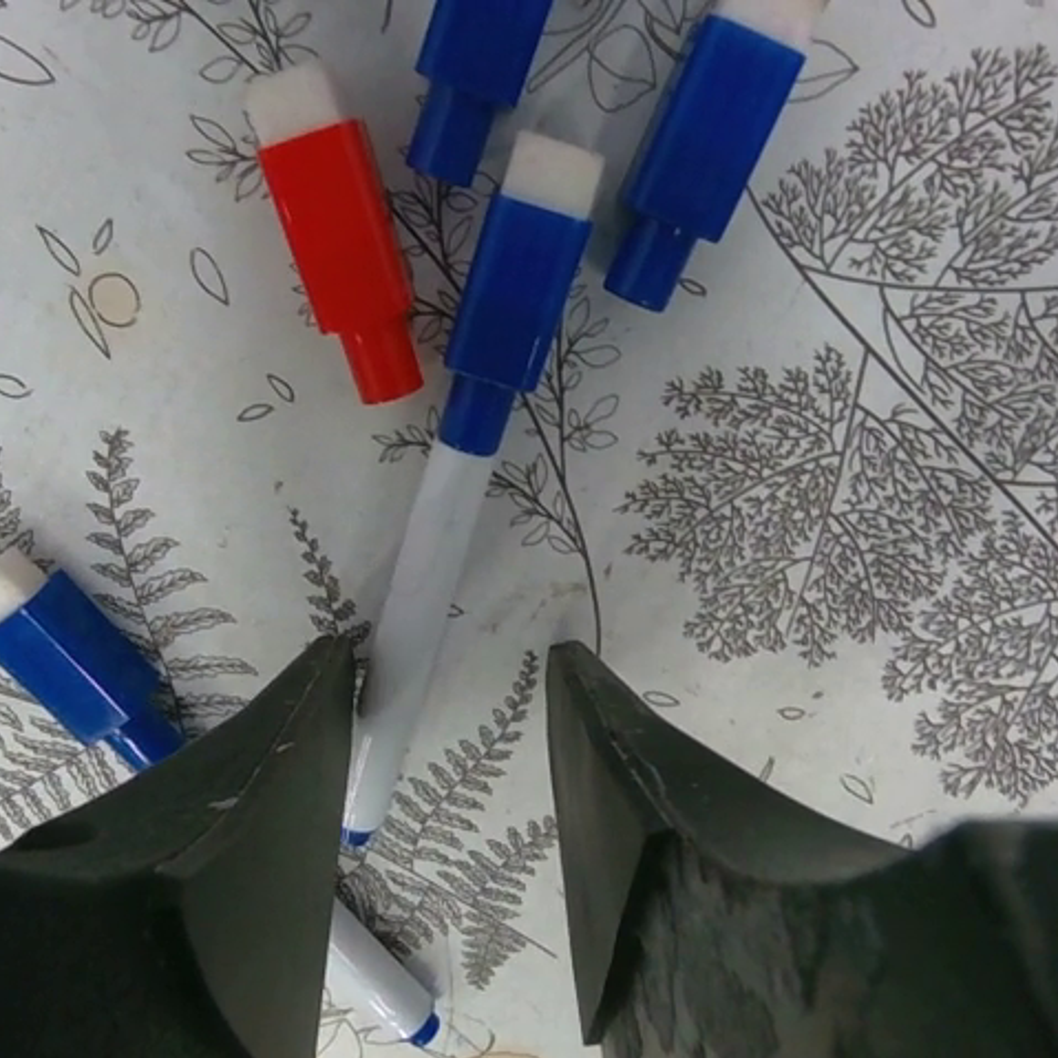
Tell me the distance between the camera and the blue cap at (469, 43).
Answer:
11.1 centimeters
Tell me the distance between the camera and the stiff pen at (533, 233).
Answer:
11.6 centimeters
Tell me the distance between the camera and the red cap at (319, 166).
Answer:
11.5 centimeters
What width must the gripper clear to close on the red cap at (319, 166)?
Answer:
1.2 centimeters
